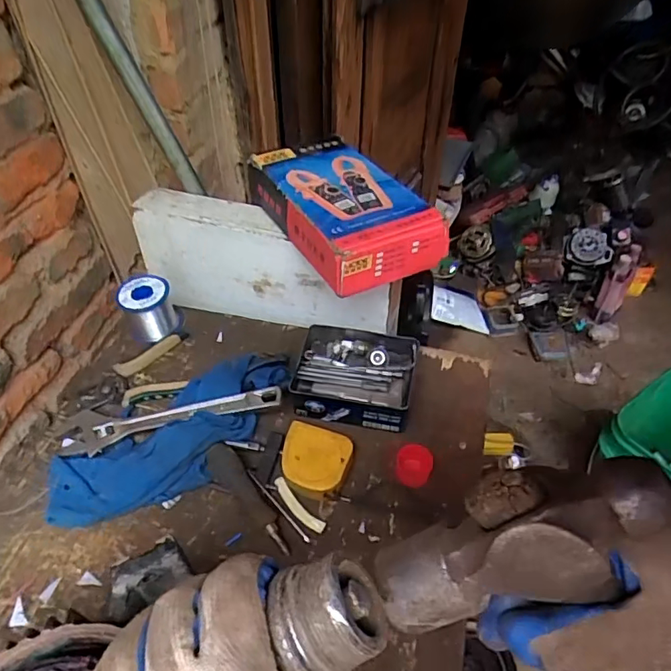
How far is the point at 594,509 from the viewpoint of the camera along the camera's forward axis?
8.12 inches

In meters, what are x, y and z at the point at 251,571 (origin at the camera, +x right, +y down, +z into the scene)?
(-0.034, 0.095, 0.211)

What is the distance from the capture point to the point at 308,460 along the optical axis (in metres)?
0.52

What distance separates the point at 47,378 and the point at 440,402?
55.6cm

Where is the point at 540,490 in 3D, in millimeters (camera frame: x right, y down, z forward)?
(83, 63, 213)

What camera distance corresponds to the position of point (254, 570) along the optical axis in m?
0.21

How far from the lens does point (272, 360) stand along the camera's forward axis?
59.6cm

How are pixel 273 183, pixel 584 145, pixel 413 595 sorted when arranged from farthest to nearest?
pixel 584 145, pixel 273 183, pixel 413 595

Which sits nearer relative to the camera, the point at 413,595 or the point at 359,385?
the point at 413,595

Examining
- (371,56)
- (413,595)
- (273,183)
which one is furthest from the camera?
(371,56)

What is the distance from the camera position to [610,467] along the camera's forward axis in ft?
0.71

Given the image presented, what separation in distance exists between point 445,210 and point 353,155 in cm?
66.5

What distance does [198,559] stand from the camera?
0.48m

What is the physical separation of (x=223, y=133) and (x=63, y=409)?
1.377 feet

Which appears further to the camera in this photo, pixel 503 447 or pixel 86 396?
pixel 503 447

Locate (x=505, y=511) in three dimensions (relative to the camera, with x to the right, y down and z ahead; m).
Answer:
(0.069, 0.071, 0.212)

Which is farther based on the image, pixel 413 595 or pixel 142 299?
pixel 142 299

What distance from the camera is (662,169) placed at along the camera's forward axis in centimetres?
128.1

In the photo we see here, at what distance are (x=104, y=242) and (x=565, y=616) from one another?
0.77 m

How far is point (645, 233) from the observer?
135.0 centimetres

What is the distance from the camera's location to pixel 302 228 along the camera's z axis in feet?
1.84

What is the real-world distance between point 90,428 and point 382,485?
1.025ft

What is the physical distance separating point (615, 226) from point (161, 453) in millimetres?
1157
